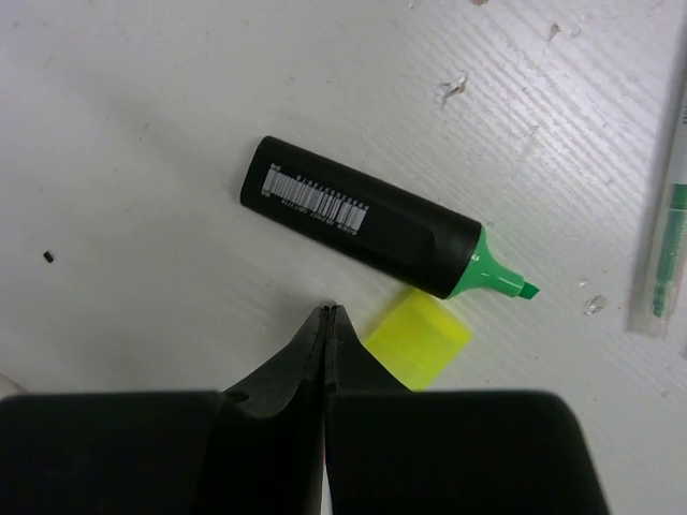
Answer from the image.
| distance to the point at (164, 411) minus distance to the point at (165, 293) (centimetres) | -11.8 |
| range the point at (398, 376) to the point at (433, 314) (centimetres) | 2.6 |
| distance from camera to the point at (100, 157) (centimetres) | 13.9 |
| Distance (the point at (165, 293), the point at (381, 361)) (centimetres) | 8.1 |
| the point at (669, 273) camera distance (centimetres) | 13.9 |
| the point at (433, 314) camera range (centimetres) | 15.0 |
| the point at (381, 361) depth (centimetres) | 15.4 |
